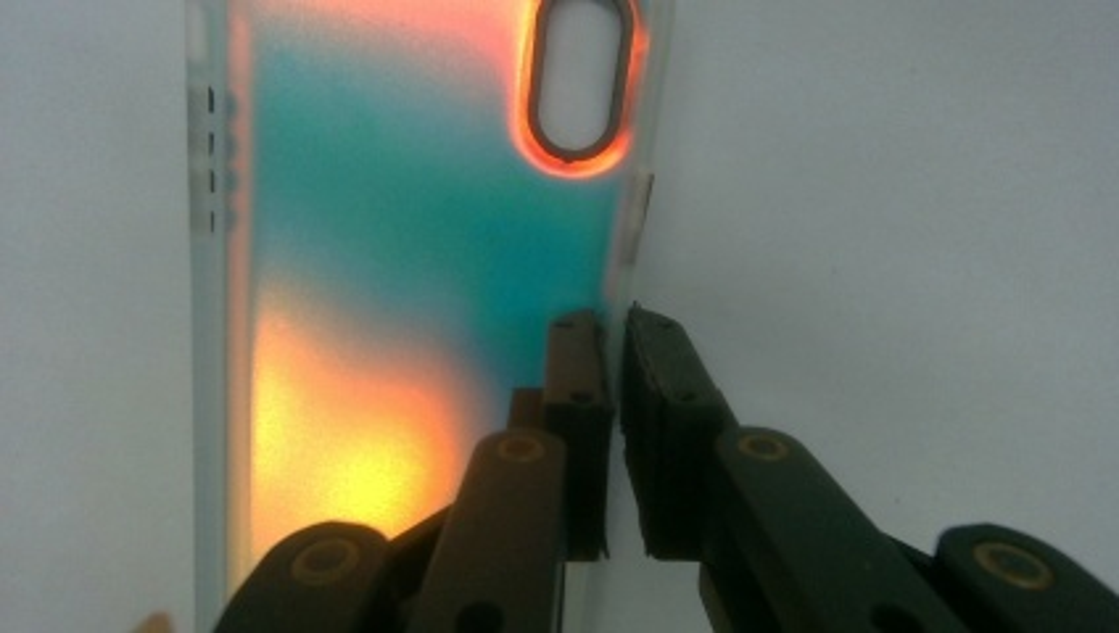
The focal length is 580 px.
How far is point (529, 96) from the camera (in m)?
0.111
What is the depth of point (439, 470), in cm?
13.3
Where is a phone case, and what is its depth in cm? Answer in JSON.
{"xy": [426, 228], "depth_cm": 11.0}
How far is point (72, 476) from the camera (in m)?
0.143
